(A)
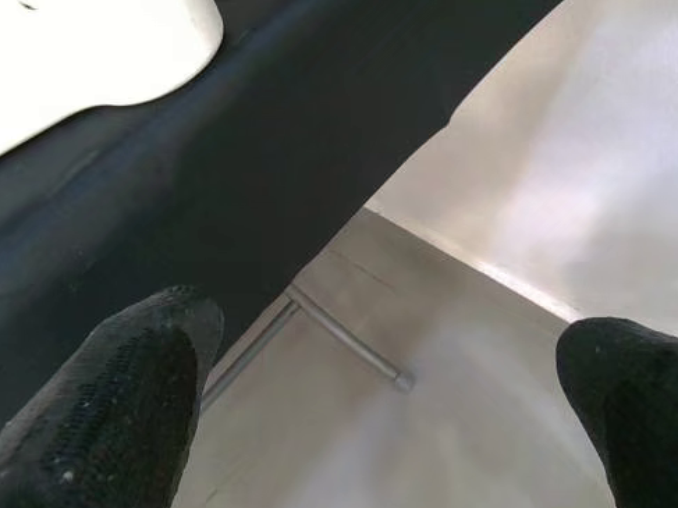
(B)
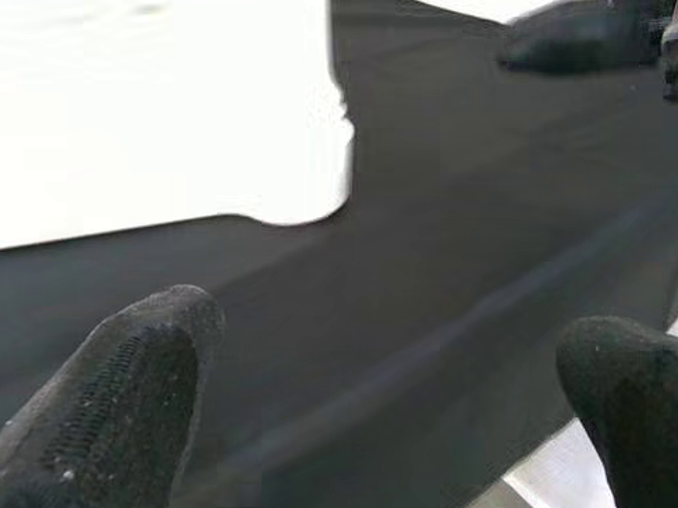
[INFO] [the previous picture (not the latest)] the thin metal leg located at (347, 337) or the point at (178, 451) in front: point at (178, 451)
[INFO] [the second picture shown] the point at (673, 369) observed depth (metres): 0.074
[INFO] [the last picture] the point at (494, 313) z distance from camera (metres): 0.220
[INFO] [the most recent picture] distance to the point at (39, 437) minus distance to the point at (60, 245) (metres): -0.196
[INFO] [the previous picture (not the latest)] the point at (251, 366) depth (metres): 0.896
